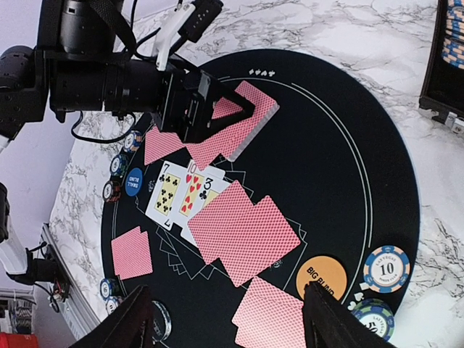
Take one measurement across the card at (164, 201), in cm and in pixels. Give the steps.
Real size ≈ 8.9 cm
Endpoints: (157, 223), (178, 165)
Apparent size = √((178 − 157)² + (223 − 165)²) = 62 px
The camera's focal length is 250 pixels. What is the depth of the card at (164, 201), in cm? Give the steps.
Distance from the camera = focal length × real size ÷ apparent size = 250 × 8.9 ÷ 62 = 35.9 cm
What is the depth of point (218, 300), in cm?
25.9
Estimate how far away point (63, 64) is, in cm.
17.6
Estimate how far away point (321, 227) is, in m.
0.22
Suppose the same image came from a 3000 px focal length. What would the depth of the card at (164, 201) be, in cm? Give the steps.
Distance from the camera = focal length × real size ÷ apparent size = 3000 × 8.9 ÷ 62 = 430.6 cm
